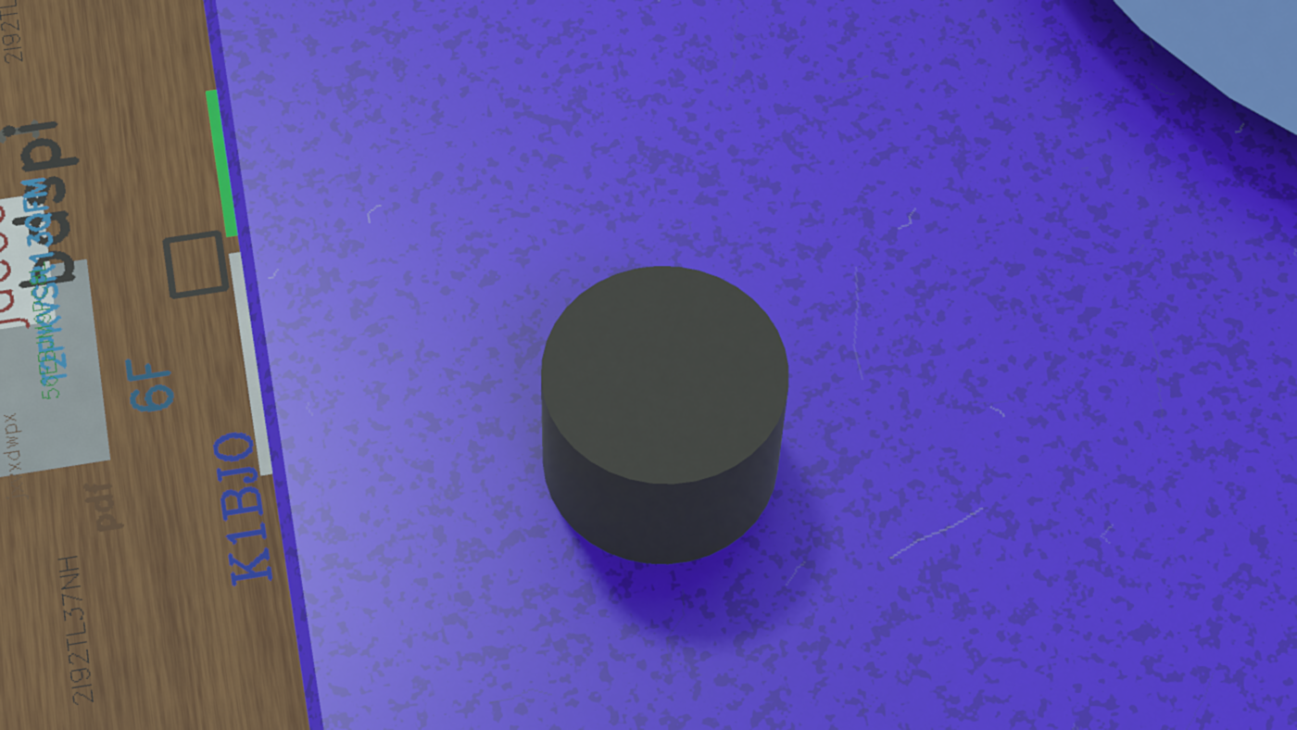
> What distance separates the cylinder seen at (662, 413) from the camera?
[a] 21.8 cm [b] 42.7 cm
b
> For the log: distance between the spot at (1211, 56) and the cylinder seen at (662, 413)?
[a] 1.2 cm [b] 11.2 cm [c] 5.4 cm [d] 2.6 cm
b
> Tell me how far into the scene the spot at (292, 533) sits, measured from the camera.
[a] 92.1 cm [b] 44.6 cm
b
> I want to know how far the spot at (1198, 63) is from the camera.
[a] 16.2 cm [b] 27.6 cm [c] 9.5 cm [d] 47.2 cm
d
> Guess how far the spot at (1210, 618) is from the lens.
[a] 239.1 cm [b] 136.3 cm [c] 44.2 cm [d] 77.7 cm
c
